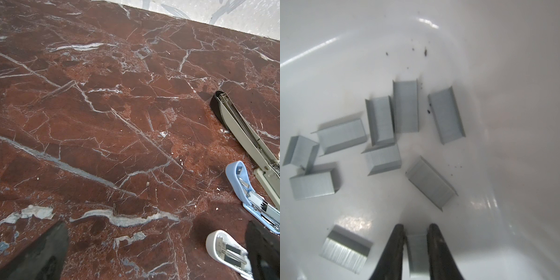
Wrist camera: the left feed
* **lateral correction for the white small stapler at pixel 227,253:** Right
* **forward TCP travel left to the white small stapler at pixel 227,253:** 5.4 centimeters
